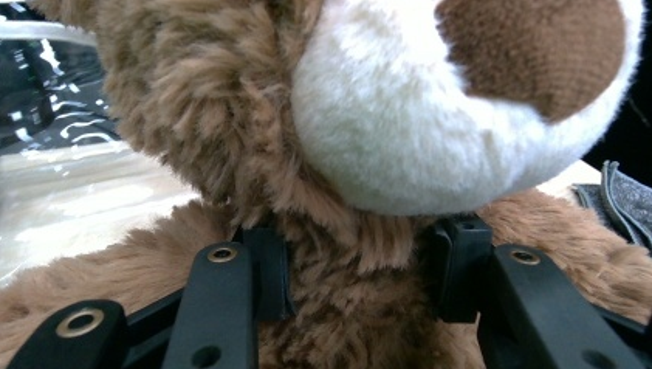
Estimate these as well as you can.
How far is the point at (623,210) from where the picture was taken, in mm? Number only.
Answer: 420
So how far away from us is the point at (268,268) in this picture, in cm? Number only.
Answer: 7.8
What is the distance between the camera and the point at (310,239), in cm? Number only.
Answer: 7.9
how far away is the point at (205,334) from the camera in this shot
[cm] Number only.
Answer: 5.2
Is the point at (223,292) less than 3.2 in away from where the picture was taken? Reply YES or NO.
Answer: YES
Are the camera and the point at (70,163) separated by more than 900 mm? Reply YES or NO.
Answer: NO
